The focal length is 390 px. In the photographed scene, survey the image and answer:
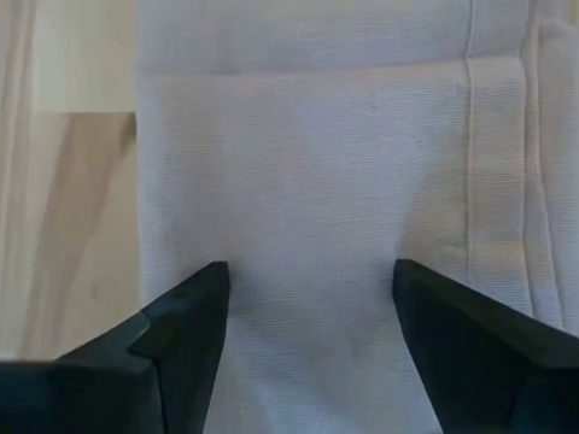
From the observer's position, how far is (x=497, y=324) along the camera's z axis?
0.070 meters

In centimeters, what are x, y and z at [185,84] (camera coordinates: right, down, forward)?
(-3.2, -4.0, 11.7)

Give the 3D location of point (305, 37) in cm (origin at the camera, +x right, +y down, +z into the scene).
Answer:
(0.5, -5.3, 11.6)

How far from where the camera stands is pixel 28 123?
0.116 metres

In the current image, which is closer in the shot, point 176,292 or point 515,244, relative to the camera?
point 176,292

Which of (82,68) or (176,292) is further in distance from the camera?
(82,68)

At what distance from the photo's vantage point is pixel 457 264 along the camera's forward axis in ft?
0.365

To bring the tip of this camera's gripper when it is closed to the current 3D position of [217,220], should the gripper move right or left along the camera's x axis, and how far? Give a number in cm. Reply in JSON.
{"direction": "left", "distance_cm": 2.8}

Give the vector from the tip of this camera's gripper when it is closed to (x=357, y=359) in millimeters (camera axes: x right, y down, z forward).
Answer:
(12, 21, 0)

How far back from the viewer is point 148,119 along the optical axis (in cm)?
11.6

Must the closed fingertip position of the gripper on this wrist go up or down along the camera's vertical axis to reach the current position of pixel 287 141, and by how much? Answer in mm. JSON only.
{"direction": "up", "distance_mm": 41}

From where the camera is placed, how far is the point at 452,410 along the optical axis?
7.9 cm

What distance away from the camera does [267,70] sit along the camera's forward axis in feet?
0.385

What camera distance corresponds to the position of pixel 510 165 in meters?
0.113

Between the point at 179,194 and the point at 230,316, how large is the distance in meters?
0.038

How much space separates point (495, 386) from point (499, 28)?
0.334 ft

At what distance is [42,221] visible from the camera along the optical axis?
0.373 feet

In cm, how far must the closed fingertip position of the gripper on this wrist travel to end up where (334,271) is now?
0.7

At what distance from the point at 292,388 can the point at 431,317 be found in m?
0.046

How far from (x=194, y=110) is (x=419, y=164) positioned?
0.222 feet

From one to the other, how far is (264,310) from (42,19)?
113mm

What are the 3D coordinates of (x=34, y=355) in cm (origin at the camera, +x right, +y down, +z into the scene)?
(-7.4, 4.0, 11.0)

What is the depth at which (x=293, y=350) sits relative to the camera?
0.361 ft

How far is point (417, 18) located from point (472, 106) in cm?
3.1

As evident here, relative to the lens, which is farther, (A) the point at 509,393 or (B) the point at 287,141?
(B) the point at 287,141
